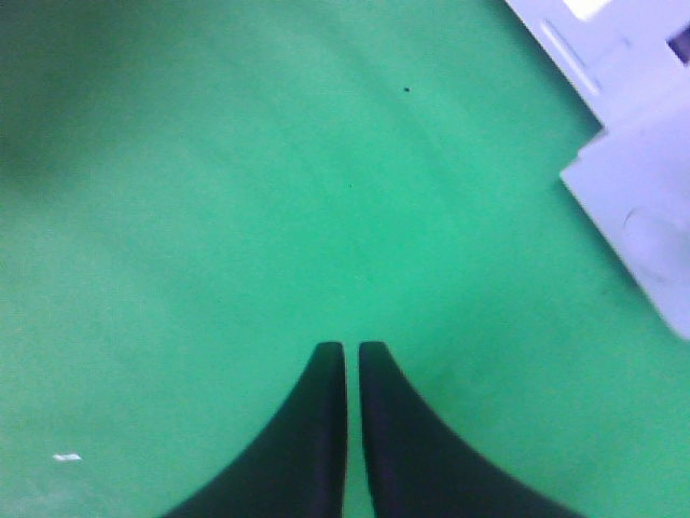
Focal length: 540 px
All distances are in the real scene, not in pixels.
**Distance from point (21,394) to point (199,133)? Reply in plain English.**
Between point (199,133) and point (21,394), the distance is 12.5 cm.

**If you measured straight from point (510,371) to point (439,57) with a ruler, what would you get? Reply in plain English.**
The estimated distance from point (439,57) to point (510,371) is 15.3 cm.

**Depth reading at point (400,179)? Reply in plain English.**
The picture puts point (400,179) at a depth of 25.1 cm.

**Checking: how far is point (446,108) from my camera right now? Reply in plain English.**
In this image, the depth of point (446,108) is roughly 26.1 cm.

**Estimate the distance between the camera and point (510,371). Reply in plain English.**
From the viewpoint of this photo, point (510,371) is 25.2 cm away.

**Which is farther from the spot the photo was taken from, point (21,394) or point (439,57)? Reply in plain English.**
Comparing point (439,57) and point (21,394), the more distant object is point (439,57).

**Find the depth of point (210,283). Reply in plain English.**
Point (210,283) appears at a camera distance of 22.9 cm.

